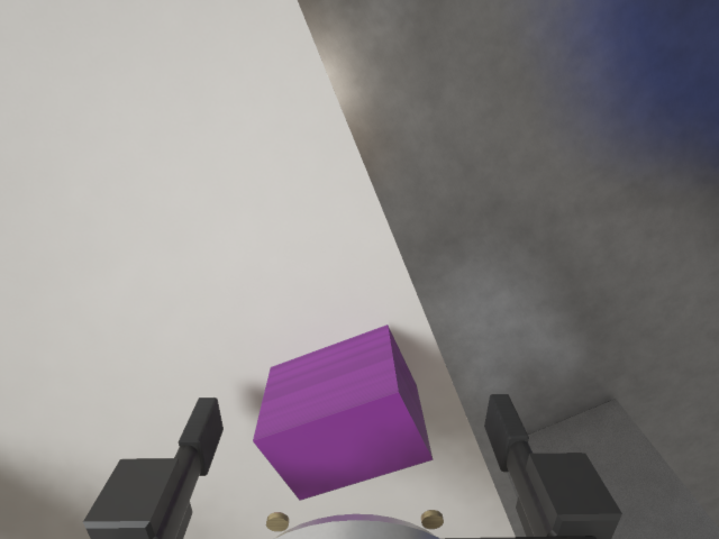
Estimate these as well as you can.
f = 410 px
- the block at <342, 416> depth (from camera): 12 centimetres
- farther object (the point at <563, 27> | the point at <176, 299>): The point at <563, 27>
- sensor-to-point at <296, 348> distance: 15 centimetres
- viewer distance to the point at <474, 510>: 20 centimetres
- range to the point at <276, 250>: 13 centimetres
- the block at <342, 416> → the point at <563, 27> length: 100 centimetres
